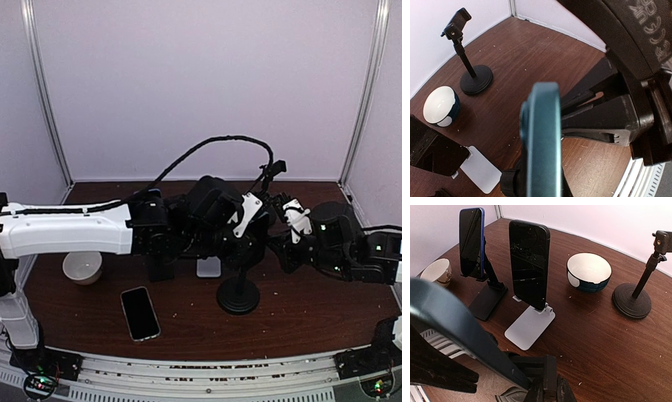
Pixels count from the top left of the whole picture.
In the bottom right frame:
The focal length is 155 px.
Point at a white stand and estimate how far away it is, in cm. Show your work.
Position in the image: (529, 327)
Edges: (513, 343), (548, 306)
Span in pixels = sqrt((548 - 513)^2 + (343 - 306)^2) = 51 px
True span: about 11.0 cm
Distance = focal length * true span / span in pixels = 155 * 11.0 / 51 = 33.4 cm
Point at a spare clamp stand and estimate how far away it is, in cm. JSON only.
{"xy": [634, 295], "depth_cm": 34.3}
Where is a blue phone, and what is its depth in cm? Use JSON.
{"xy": [471, 243], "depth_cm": 27.1}
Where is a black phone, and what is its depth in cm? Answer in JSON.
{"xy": [529, 263], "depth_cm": 22.3}
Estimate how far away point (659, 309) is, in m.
0.346
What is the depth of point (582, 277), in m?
0.404
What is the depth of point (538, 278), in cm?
22.9
